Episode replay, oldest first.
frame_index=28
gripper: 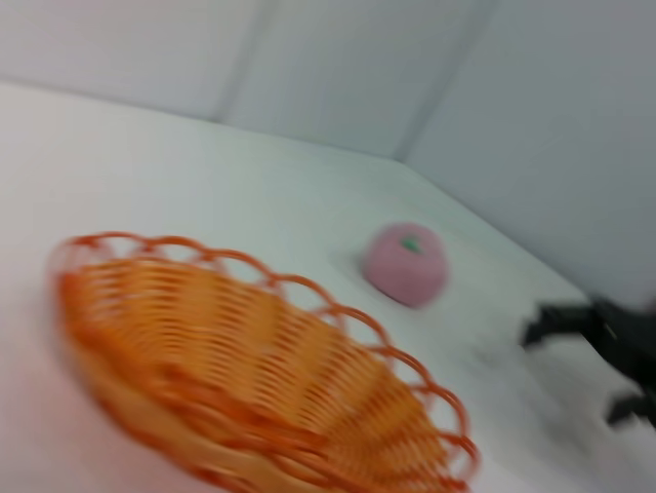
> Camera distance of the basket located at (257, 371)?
It's 276 millimetres away.
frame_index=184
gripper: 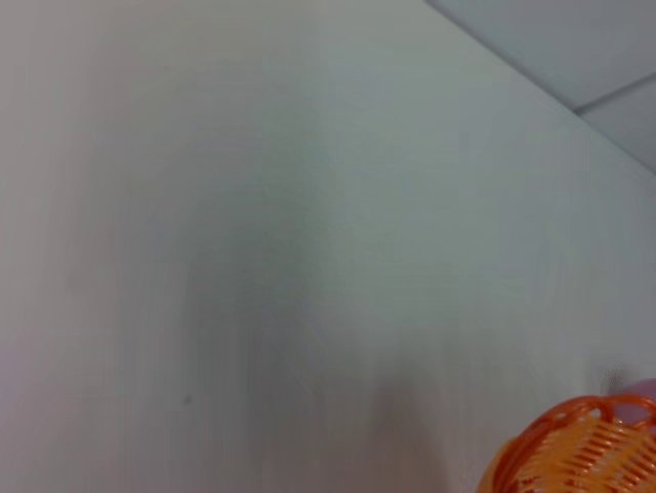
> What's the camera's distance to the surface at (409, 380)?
Roughly 275 millimetres.
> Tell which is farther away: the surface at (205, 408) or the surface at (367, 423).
The surface at (367, 423) is further away.
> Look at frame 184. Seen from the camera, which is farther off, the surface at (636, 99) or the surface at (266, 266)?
My answer is the surface at (636, 99).
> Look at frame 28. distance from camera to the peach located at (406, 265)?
Looks like 434 millimetres.
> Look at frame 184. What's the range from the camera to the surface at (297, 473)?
219 millimetres from the camera.
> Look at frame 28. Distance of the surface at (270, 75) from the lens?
Somewhere near 626 millimetres.
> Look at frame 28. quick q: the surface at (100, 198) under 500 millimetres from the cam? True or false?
true
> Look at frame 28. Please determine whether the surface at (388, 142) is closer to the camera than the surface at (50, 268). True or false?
false
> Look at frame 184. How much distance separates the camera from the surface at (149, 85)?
Roughly 227 millimetres from the viewpoint.
